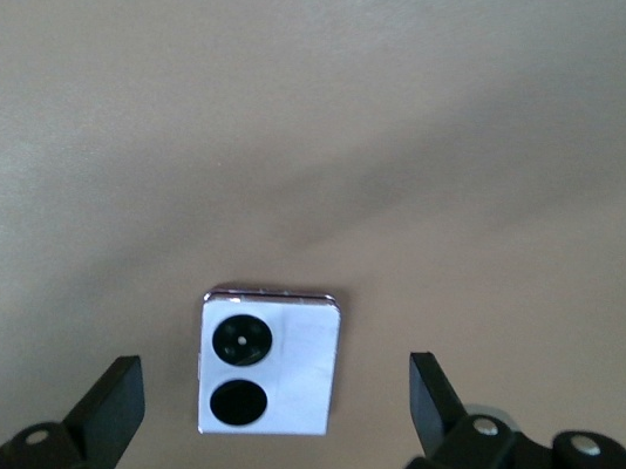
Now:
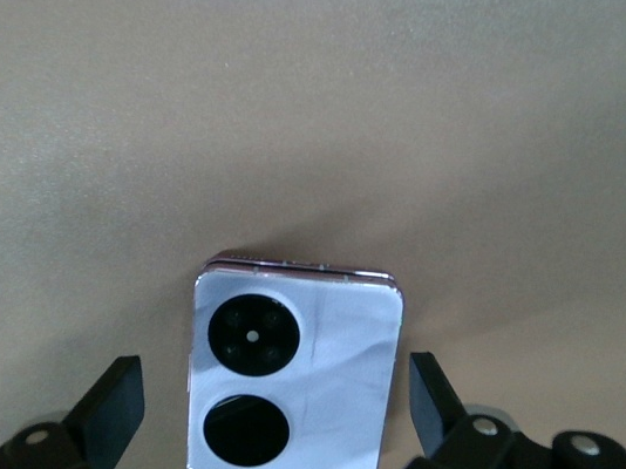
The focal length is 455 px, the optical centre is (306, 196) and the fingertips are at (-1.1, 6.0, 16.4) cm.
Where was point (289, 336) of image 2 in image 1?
[266, 339]
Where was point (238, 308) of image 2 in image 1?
[231, 324]
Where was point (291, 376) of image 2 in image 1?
[267, 365]
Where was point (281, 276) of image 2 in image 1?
[259, 301]
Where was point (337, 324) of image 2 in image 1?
[296, 330]
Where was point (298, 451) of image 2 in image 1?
[273, 414]
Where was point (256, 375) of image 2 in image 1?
[244, 366]
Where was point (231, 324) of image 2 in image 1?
[227, 333]
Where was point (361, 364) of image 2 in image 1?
[313, 355]
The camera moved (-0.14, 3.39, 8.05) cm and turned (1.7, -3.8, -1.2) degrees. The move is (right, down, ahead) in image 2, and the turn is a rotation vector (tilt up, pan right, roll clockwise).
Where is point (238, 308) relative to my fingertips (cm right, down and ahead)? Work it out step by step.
In image 1: (231, 324)
Lens distortion: small
With the camera's turn undone = (231, 324) rotated by (-1.7, 3.8, 1.2) degrees = (258, 336)
Shift in y = 336 - 308 = 28 px
Pixels from centre = 336 - 196 = 140 px
Depth = (focal length * move down - pixels from centre * move ahead) / shift = (455 * 3.39 - 140 * 8.05) / 28 = (1542.45 - 1127) / 28 = 415.45 / 28 = 14.8 cm
Right of the camera = (x - centre x) * depth / focal length = (238 - 306) * 14.8 / 455 = -2.2 cm
Down from the camera = (y - centre y) * depth / focal length = (308 - 196) * 14.8 / 455 = 3.6 cm
Offset = (right, down, depth) - fingertips = (-2.2, 3.6, 14.8) - (-1.1, 6.0, 16.4) = (-1.1, -2.4, -1.6) cm
Would closing now pinch that exact spot? no
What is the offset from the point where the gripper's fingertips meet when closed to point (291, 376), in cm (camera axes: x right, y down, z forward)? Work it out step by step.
In image 1: (267, 365)
Lens distortion: small
With the camera's turn undone = (267, 365) rotated by (-1.7, 3.8, 1.2) degrees = (293, 379)
Shift in y = 379 - 376 = 3 px, too small to triangulate
Depth ≈ 15.8 cm
Right of the camera = (x - centre x) * depth / focal length = (291 - 306) * 15.8 / 455 = -0.5 cm
Down from the camera = (y - centre y) * depth / focal length = (376 - 196) * 15.8 / 455 = 6.3 cm
Offset = (right, down, depth) - fingertips = (-0.5, 6.3, 15.8) - (-1.1, 6.0, 16.4) = (0.6, 0.3, -0.6) cm
Would closing now pinch that exact spot? yes
